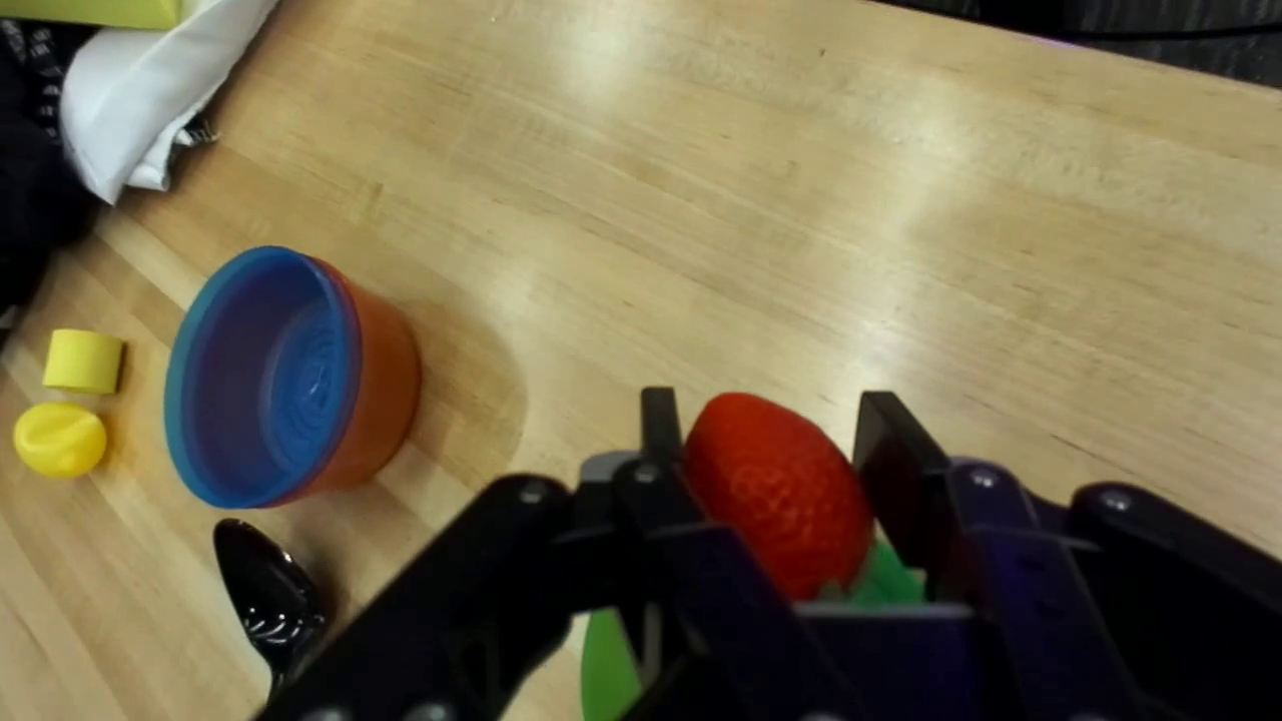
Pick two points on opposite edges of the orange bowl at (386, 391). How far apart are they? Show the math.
Actual size ≈ 9.3 cm
Opposite edges: (342, 489), (377, 295)
Apparent size = √((377 − 342)² + (489 − 295)²) = 197 px
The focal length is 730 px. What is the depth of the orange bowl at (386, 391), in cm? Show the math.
Depth = focal length × actual size / apparent size = 730 × 9.3 / 197 = 34.5 cm
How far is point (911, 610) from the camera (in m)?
0.096
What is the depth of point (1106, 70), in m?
0.247
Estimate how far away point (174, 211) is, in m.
0.489
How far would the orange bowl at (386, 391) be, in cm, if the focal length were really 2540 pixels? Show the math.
Depth = focal length × actual size / apparent size = 2540 × 9.3 / 197 = 119.9 cm
